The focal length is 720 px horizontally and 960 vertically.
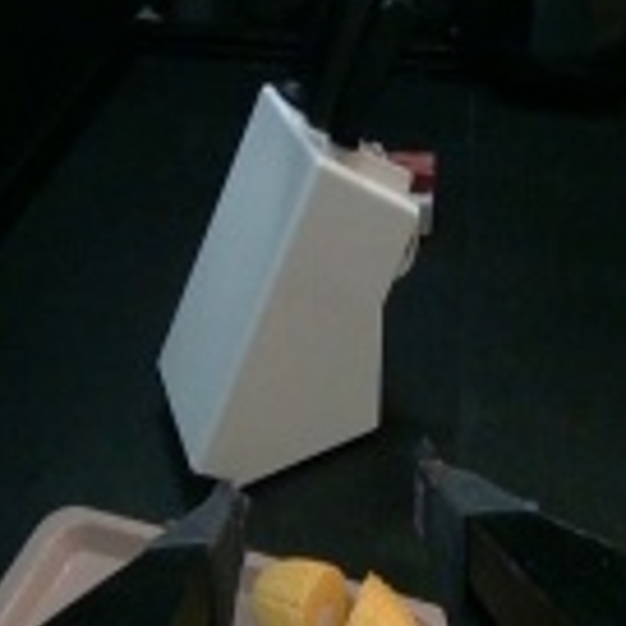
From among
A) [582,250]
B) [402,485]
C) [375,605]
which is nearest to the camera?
[375,605]

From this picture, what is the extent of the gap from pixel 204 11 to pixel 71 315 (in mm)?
461

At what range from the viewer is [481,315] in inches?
20.80

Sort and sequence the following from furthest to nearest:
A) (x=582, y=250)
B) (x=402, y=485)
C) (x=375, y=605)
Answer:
(x=582, y=250) > (x=402, y=485) > (x=375, y=605)

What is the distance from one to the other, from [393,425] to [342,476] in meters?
0.05

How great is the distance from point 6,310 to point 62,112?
0.721 ft

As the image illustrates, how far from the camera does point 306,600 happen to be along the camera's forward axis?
0.33m

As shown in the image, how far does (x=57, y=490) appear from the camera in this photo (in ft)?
1.41

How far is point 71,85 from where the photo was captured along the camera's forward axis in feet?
2.46

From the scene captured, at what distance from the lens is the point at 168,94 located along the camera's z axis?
77.8cm

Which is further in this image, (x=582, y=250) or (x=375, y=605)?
(x=582, y=250)

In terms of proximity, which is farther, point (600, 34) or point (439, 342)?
point (600, 34)

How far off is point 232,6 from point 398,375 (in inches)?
21.83

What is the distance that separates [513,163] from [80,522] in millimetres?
455

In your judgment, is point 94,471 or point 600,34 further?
point 600,34

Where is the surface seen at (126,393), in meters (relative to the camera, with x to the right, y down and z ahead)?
(-0.125, 0.041, 0.483)

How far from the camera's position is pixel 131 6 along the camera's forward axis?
0.89 metres

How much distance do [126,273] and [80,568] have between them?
226 millimetres

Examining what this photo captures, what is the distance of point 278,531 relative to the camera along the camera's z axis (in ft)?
1.33

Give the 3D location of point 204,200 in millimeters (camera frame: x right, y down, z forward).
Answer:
(-95, -73, 640)

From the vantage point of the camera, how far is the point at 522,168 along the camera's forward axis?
66.3 cm

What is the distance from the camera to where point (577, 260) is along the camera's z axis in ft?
1.87

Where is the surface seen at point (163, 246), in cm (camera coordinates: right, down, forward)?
(-12.2, -4.0, 59.6)
